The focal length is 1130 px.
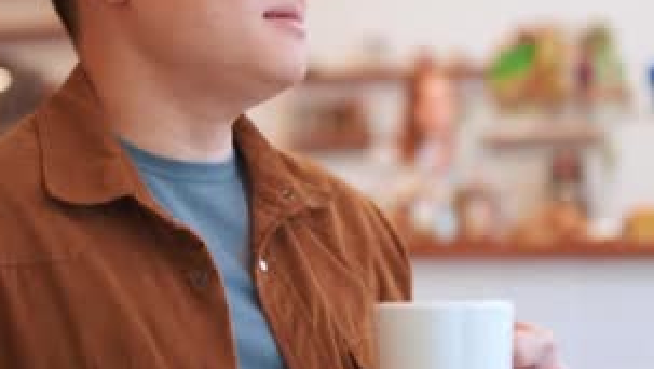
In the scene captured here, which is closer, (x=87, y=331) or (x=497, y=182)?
(x=87, y=331)

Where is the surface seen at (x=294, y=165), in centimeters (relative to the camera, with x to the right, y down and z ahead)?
(-4, -3, 146)

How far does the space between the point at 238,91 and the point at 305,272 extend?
0.75 ft

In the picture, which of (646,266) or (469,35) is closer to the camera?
(646,266)

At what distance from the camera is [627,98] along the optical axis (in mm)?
4879

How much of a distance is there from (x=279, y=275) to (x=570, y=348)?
1578 mm

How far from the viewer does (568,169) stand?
4.74m

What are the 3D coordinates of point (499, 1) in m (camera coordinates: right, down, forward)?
(0.78, -0.83, 5.08)

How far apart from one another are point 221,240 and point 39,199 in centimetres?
22

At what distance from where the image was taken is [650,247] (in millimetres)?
2703

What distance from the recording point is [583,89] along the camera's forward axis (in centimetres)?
479

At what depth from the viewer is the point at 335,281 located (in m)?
1.39

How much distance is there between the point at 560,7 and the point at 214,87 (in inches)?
154

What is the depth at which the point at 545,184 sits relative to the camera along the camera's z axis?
4.96 meters

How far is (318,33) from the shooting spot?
5.28m

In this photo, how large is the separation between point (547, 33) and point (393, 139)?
0.83m

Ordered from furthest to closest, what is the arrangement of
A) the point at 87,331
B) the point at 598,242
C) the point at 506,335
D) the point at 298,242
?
the point at 598,242 > the point at 298,242 > the point at 87,331 > the point at 506,335

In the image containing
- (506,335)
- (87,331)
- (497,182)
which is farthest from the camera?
(497,182)

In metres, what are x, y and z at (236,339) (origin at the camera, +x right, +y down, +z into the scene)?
(-0.10, 0.17, 1.22)

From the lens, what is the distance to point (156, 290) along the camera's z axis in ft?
3.87

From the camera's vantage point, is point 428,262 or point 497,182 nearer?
point 428,262

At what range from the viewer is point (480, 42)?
5082 mm

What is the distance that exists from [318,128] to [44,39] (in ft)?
5.22
